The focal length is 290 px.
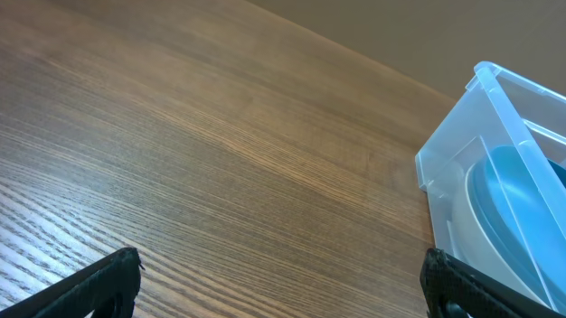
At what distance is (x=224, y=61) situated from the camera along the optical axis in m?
0.403

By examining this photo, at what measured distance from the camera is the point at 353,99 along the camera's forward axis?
44.7cm

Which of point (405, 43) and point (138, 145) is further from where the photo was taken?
point (405, 43)

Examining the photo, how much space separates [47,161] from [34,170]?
0.44 inches

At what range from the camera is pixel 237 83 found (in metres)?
0.379

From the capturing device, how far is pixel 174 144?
0.282 m

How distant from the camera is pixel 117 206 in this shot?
226mm

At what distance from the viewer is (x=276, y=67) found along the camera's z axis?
436 millimetres

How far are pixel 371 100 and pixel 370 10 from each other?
184 mm

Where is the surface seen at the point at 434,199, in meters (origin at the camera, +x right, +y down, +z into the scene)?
(0.171, 0.045, 0.329)

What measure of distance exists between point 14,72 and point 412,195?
0.433m

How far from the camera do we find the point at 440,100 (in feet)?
1.813

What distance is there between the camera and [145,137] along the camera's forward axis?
0.276m

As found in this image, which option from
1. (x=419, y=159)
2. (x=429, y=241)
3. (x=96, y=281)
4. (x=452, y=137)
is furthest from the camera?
(x=419, y=159)

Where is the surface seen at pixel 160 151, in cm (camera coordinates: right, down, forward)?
(-11.4, -0.7, 27.2)

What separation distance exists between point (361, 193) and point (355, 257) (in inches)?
3.10

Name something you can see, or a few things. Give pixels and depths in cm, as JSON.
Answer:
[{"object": "blue bowl", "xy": [507, 212], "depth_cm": 25.0}]

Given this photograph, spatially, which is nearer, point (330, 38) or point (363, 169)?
point (363, 169)
